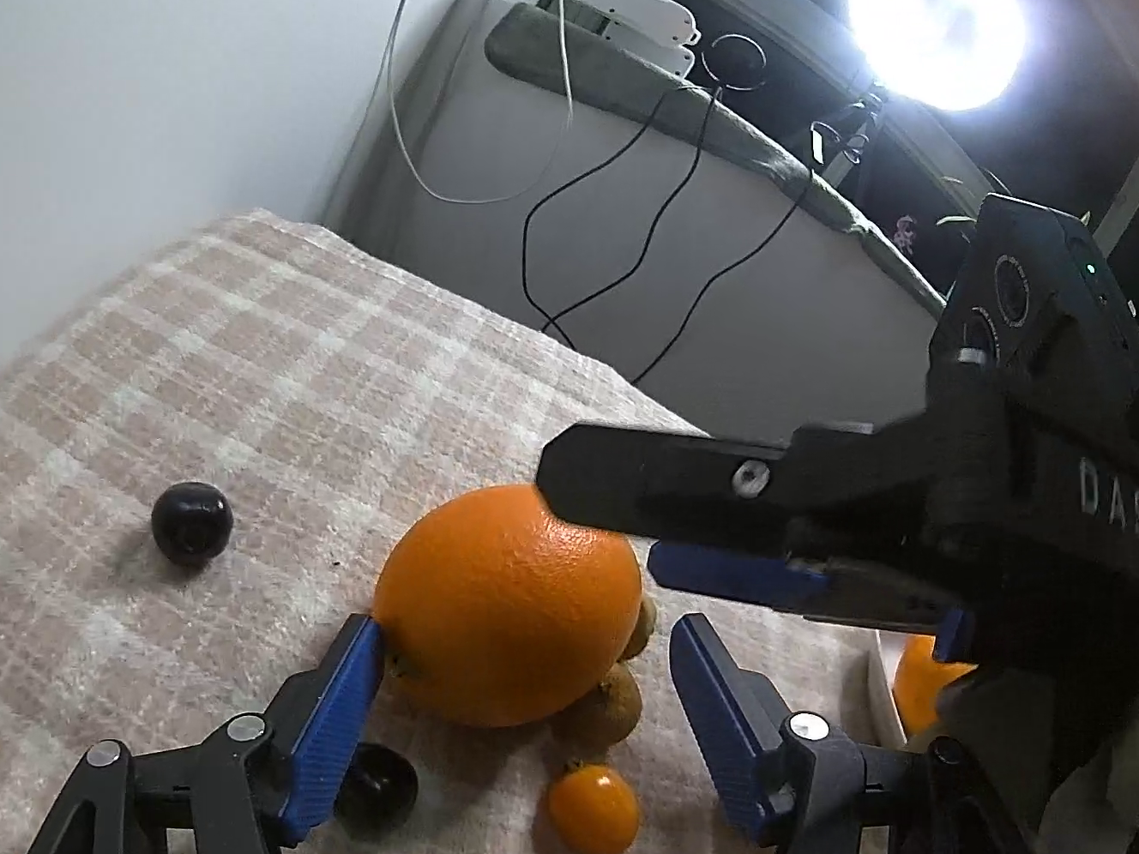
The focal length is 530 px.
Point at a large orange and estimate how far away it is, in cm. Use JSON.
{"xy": [506, 610], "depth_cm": 11.3}
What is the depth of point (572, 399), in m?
0.274
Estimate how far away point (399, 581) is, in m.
0.118
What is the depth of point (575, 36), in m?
0.369
